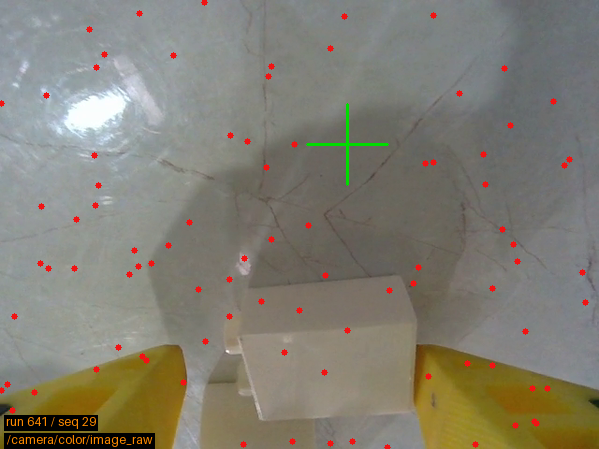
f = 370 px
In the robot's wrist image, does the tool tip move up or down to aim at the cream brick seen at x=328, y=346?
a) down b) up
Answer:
b
